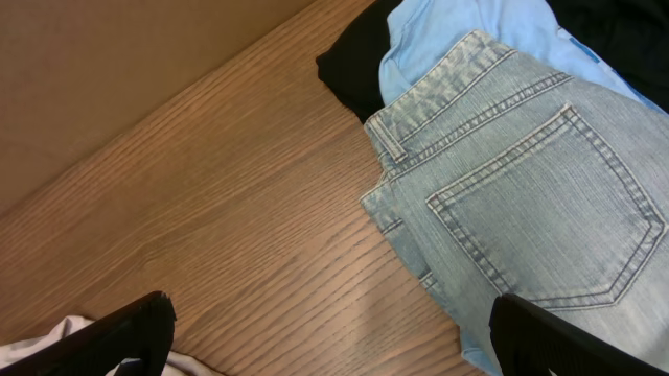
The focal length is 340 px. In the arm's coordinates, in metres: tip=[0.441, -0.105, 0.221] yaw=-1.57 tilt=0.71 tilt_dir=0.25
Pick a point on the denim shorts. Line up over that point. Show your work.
Denim shorts: pixel (523, 198)
Spot straight below the gripper: (382, 287)
Gap right in the image ≈ 0.110 m
Gap up in the image ≈ 0.067 m
Image right, in the arm's axes = (cos(yaw), sin(yaw)) = (cos(-1.57), sin(-1.57)) = (0.001, -1.000)
Image up, in the arm's axes = (-sin(yaw), cos(yaw)) = (1.000, 0.001)
Move = gap right × image right + gap up × image up = 0.110 × (0.001, -1.000) + 0.067 × (1.000, 0.001) = (0.067, -0.110) m
Goal = tip + move = (0.441, -0.105) + (0.067, -0.110) = (0.508, -0.215) m
Distance to move = √(0.067² + (-0.110)²) = 0.129 m
Lined up before the move (within 0.02 m)? 0.129 ≥ 0.02, so no
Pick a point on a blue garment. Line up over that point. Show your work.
Blue garment: pixel (439, 42)
Spot straight below the gripper: (382, 287)
Gap right in the image ≈ 0.060 m
Gap up in the image ≈ 0.216 m
Image right, in the arm's axes = (cos(yaw), sin(yaw)) = (cos(-1.57), sin(-1.57)) = (0.001, -1.000)
Image up, in the arm's axes = (-sin(yaw), cos(yaw)) = (1.000, 0.001)
Move = gap right × image right + gap up × image up = 0.060 × (0.001, -1.000) + 0.216 × (1.000, 0.001) = (0.216, -0.060) m
Goal = tip + move = (0.441, -0.105) + (0.216, -0.060) = (0.657, -0.165) m
Distance to move = √(0.216² + (-0.060)²) = 0.224 m
Lined up before the move (within 0.02 m)? 0.224 ≥ 0.02, so no
